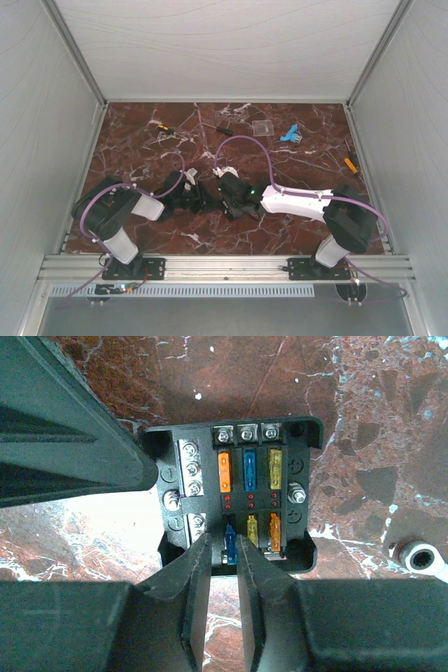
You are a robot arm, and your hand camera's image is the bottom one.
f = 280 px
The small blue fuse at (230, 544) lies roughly 0.01 meters from the fingertips.
